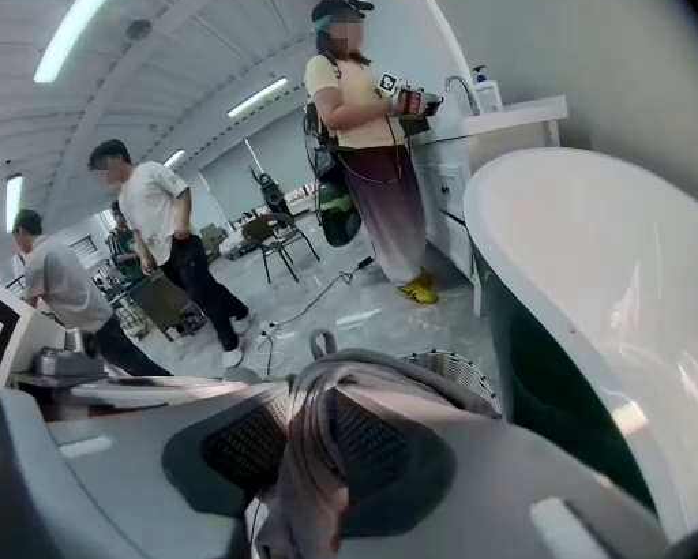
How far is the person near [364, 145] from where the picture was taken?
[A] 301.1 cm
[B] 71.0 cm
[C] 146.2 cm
B
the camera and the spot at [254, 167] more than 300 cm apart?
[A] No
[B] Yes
B
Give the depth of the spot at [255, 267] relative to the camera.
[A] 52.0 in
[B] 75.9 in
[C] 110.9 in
C
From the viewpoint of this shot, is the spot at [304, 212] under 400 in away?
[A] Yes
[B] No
A
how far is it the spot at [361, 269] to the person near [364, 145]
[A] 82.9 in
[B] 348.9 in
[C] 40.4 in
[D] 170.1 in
C
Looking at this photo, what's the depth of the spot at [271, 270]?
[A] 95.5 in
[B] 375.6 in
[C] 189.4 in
A
